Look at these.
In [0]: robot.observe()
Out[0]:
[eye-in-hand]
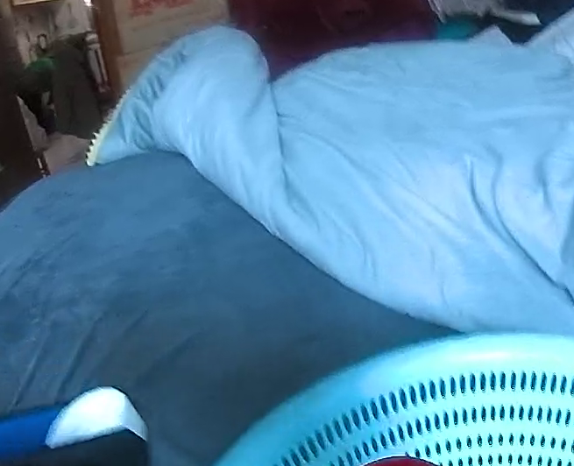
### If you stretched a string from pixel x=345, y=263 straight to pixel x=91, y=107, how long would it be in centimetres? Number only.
381.0

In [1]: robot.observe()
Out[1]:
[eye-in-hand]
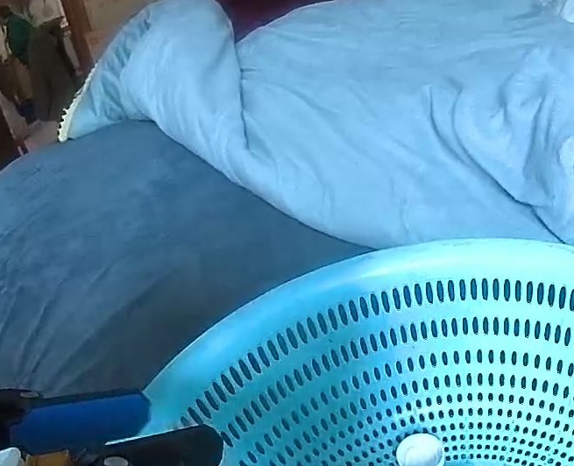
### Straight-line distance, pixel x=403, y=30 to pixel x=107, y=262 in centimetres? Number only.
72.9

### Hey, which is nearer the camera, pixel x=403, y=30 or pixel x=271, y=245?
pixel x=271, y=245

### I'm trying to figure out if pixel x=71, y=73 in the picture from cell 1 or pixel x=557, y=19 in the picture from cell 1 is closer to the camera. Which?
pixel x=557, y=19 in the picture from cell 1

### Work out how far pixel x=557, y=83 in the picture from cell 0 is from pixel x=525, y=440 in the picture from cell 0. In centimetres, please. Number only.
90.0

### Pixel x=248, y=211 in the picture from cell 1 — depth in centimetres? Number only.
70.4

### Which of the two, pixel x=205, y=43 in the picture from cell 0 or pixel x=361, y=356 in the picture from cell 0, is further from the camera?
pixel x=205, y=43 in the picture from cell 0

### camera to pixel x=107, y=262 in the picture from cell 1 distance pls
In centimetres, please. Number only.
68.6

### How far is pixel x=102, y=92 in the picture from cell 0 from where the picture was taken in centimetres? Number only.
404.4

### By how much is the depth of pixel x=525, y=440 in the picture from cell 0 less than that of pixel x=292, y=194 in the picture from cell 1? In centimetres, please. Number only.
31.5

